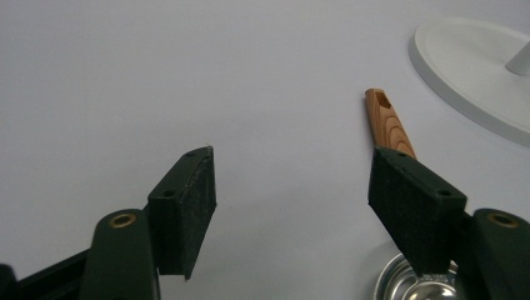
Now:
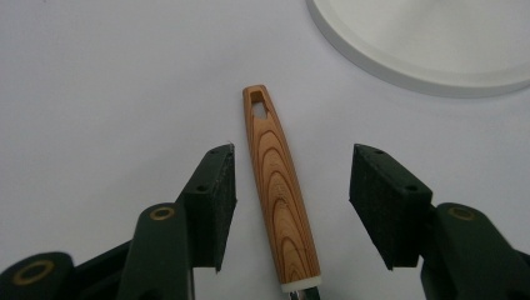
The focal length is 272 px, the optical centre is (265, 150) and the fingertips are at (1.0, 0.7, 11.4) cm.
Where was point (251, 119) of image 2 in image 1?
[377, 106]
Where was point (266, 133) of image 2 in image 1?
[391, 117]
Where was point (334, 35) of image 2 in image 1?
[436, 80]
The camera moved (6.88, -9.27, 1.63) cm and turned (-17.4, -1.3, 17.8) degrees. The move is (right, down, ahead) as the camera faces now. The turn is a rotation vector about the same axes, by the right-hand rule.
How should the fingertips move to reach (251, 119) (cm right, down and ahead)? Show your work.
Same point in image 1: (377, 106)
Lens distortion: small
Without the rotation = (377, 106) rotated by (17.4, 1.3, -17.8) degrees = (364, -25)
Parallax in y = -25 - 119 = -144 px
Pixels from centre = -25 - 150 = -175 px
Depth = (focal length · move down - pixels from centre · move ahead) / parallax = (272 · (-9.27) - (-175) · 1.63) / (-144) = (-2521.44 - (-285.25)) / (-144) = -2236.19 / (-144) = 15.5 cm
Right of the camera = (x - centre x) · depth / focal length = (251 - 265) · 15.5 / 272 = -0.8 cm
Down from the camera = (y - centre y) · depth / focal length = (119 - 150) · 15.5 / 272 = -1.8 cm
From the fingertips = (right, down, depth) - fingertips = (-0.8, -1.8, 15.5) - (1.0, 0.7, 11.4) = (-1.8, -2.5, 4.1) cm
Is that point where the fingertips would close? no
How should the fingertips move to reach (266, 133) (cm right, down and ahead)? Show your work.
Same point in image 1: (391, 117)
Lens distortion: small
Without the rotation = (391, 117) rotated by (17.4, 1.3, -17.8) degrees = (381, -17)
Parallax in y = -17 - 133 = -150 px
Pixels from centre = -17 - 150 = -167 px
Depth = (focal length · move down - pixels from centre · move ahead) / parallax = (272 · (-9.27) - (-167) · 1.63) / (-150) = (-2521.44 - (-272.21)) / (-150) = -2249.23 / (-150) = 15.0 cm
Right of the camera = (x - centre x) · depth / focal length = (266 - 265) · 15.0 / 272 = 0.1 cm
Down from the camera = (y - centre y) · depth / focal length = (133 - 150) · 15.0 / 272 = -0.9 cm
From the fingertips = (right, down, depth) - fingertips = (0.1, -0.9, 15.0) - (1.0, 0.7, 11.4) = (-0.9, -1.6, 3.6) cm
Is that point where the fingertips would close? no
